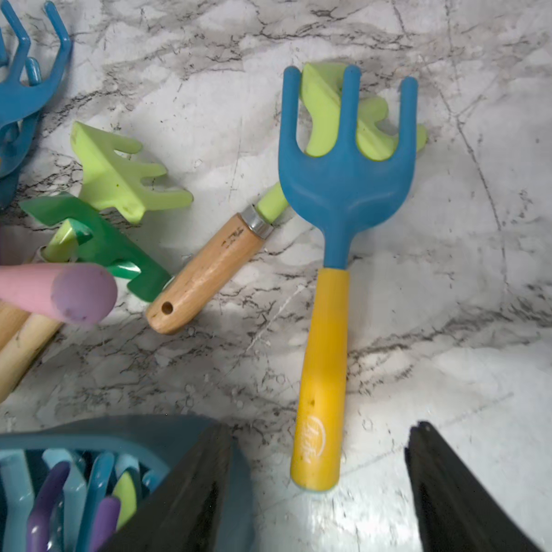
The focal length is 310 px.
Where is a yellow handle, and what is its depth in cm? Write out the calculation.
Location: (320, 359)
Edge pixels: (301, 377), (346, 382)
Size in pixels = √((346 − 301)² + (382 − 377)²) = 45 px
Physical size ≈ 2.3 cm
Depth = focal length × physical size / size in pixels = 310 × 2.3 / 45 = 15.8 cm
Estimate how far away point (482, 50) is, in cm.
18.1
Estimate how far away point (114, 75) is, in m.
0.233
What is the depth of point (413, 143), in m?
0.158
